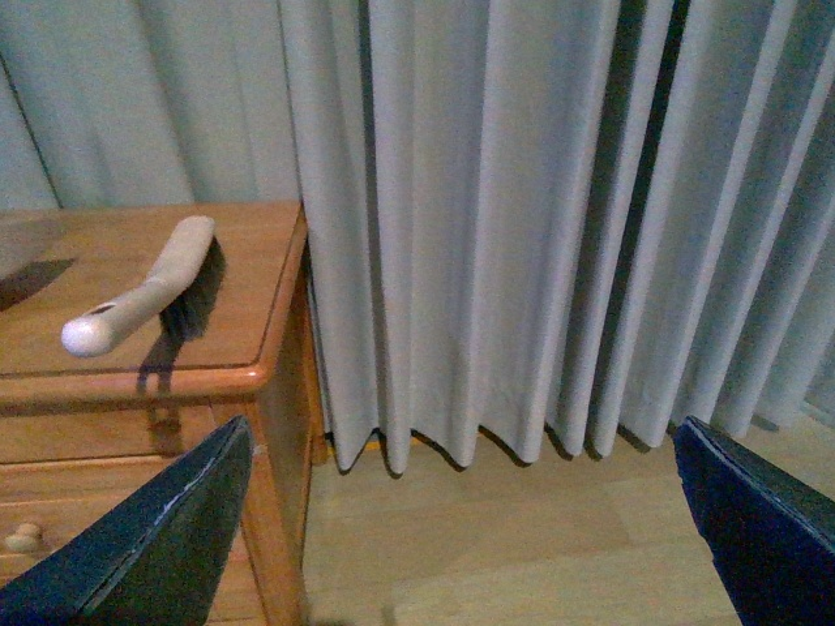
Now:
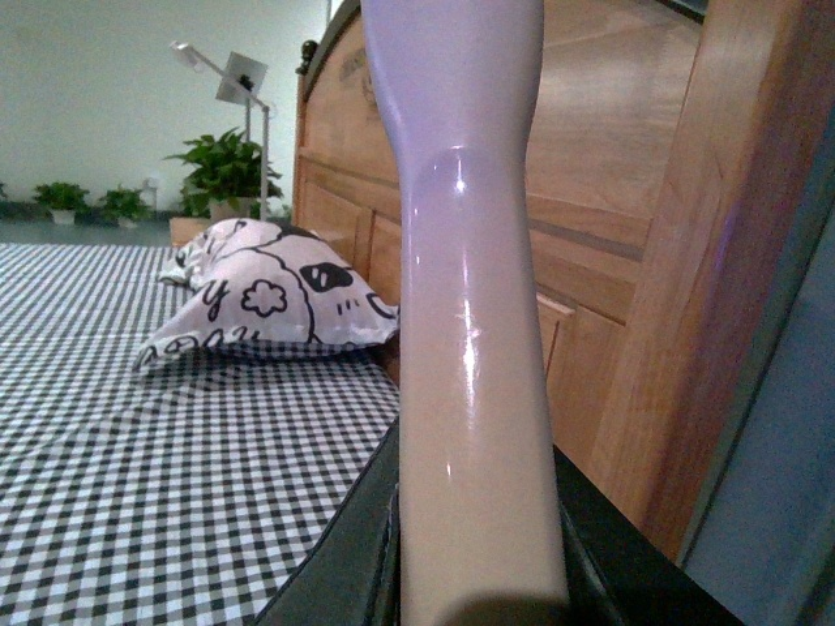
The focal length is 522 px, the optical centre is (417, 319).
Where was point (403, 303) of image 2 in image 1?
moved
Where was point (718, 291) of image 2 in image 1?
out of view
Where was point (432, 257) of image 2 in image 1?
moved
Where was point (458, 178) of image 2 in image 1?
moved
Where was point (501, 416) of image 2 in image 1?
moved
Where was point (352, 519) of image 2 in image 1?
on the gripper
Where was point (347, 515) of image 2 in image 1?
on the gripper
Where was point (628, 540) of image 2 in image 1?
on the gripper
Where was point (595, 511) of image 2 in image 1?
on the gripper
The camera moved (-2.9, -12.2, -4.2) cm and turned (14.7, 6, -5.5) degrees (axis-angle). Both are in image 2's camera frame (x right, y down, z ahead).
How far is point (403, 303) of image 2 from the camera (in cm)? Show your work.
Match in image 1: it moved, so can't triangulate
Depth by eye ≈ 9.1 cm
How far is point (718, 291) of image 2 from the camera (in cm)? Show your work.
Match in image 1: out of view, so can't triangulate
Depth by eye ≈ 33.6 cm
